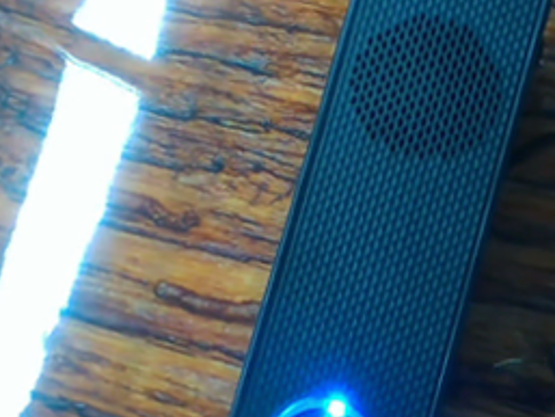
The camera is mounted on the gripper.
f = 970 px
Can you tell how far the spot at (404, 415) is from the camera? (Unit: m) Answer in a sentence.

The scene depth at the spot at (404, 415) is 0.279 meters.

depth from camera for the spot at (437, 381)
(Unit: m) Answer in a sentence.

From the lens, the spot at (437, 381) is about 0.279 meters away.

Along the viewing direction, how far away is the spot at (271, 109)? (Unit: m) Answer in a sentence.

Relative to the camera, the spot at (271, 109) sits at a depth of 0.360 meters.

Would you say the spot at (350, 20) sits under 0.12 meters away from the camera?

No

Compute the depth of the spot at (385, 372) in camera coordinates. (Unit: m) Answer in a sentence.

Judging by eye, the spot at (385, 372) is 0.281 meters from the camera.

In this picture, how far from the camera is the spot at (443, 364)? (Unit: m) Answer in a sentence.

The camera is separated from the spot at (443, 364) by 0.278 meters.

